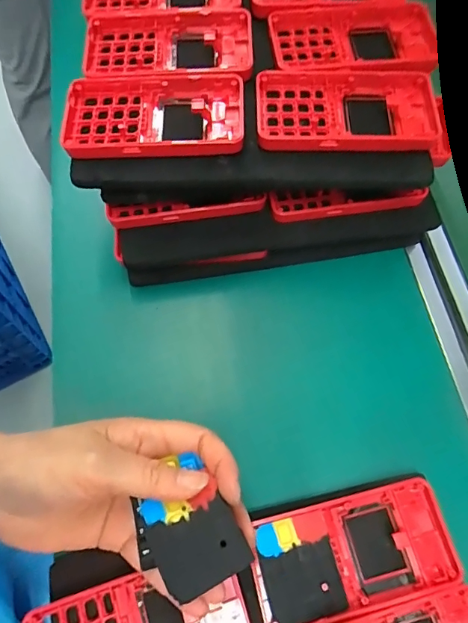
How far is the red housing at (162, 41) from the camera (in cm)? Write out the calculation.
Edge pixels: (85, 41), (252, 43)
Physical size ≈ 12.6 cm
Size in the image = √((252 - 85)² + (43 - 41)²) = 167 px
Focal length ≈ 440 px
Depth = focal length · physical size / size in the image = 440 · 12.6 / 167 = 33.2 cm
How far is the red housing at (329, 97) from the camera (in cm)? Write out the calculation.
Edge pixels: (257, 111), (437, 111)
Physical size ≈ 12.8 cm
Size in the image = 437 - 257 = 180 px
Depth = focal length · physical size / size in the image = 440 · 12.8 / 180 = 31.3 cm
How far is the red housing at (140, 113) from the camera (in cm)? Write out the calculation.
Edge pixels: (63, 118), (243, 113)
Physical size ≈ 12.6 cm
Size in the image = √((243 - 63)² + (118 - 113)²) = 180 px
Depth = focal length · physical size / size in the image = 440 · 12.6 / 180 = 30.8 cm
